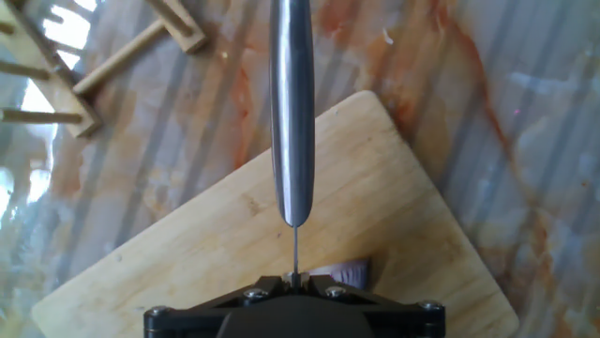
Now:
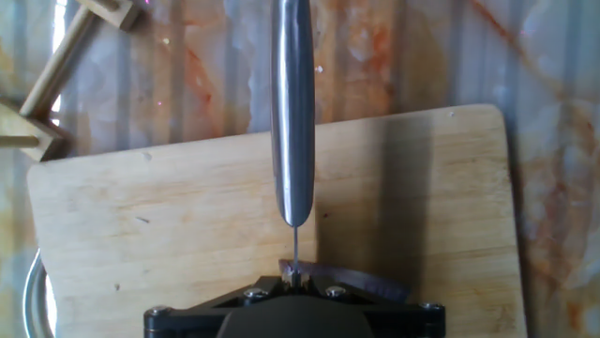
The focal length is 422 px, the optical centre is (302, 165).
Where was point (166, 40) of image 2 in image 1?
[225, 54]
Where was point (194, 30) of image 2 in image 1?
[251, 53]
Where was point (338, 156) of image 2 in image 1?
[340, 198]
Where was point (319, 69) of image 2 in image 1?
[345, 119]
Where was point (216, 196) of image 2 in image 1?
[228, 199]
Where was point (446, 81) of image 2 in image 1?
[444, 162]
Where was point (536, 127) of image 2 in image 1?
[503, 221]
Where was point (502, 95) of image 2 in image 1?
[485, 188]
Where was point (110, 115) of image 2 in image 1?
[156, 101]
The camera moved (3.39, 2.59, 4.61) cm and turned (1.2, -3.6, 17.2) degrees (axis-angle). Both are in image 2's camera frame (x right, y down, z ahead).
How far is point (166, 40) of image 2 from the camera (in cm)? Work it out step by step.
In image 1: (225, 54)
Lens distortion: small
Corrected for the turn = (225, 54) rotated by (-1.2, 3.6, -17.2) degrees = (225, 88)
Shift in x = 225 − 166 = 59 px
Pixels from centre = 225 − 302 = -77 px
Depth = (focal length × move right − pixels from centre × move ahead) / shift = (422 × 3.39 − (-77) × 4.61) / 59 = (1430.58 − (-354.97)) / 59 = 1785.55 / 59 = 30.3 cm
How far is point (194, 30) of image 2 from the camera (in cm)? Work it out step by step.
In image 1: (251, 53)
Lens distortion: small
Corrected for the turn = (251, 53) rotated by (-1.2, 3.6, -17.2) degrees = (248, 79)
Shift in x = 248 − 194 = 54 px
Pixels from centre = 248 − 302 = -54 px
Depth = (focal length × move right − pixels from centre × move ahead) / shift = (422 × 3.39 − (-54) × 4.61) / 54 = (1430.58 − (-248.94)) / 54 = 1679.52 / 54 = 31.1 cm
